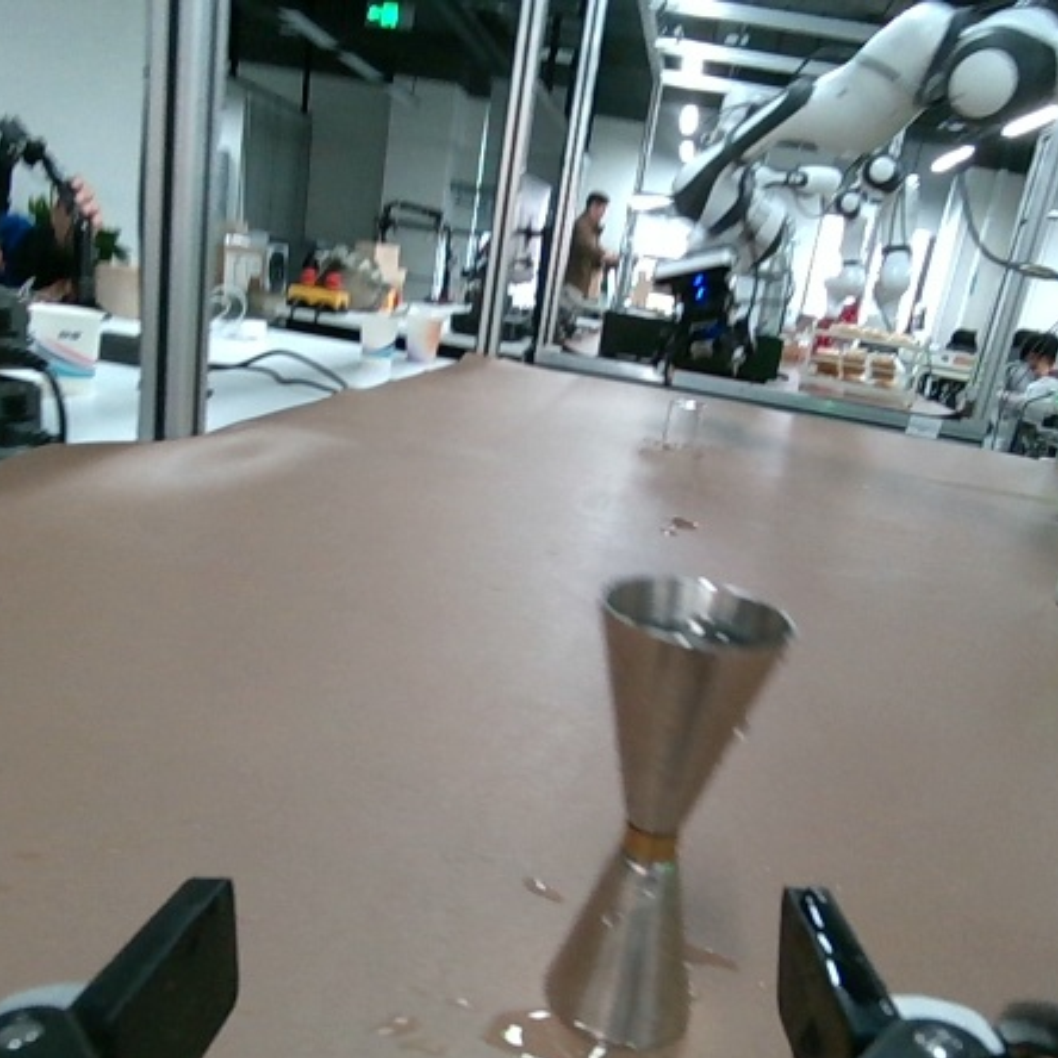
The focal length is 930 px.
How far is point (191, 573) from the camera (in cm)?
51.7
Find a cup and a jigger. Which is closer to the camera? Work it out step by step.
Cup: at (65, 332), depth ≈ 96.4 cm
Jigger: at (694, 644), depth ≈ 20.3 cm
Compare the depths: 20.3 < 96.4
Closer to the camera: jigger
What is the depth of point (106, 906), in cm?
26.2
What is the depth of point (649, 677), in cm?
21.2
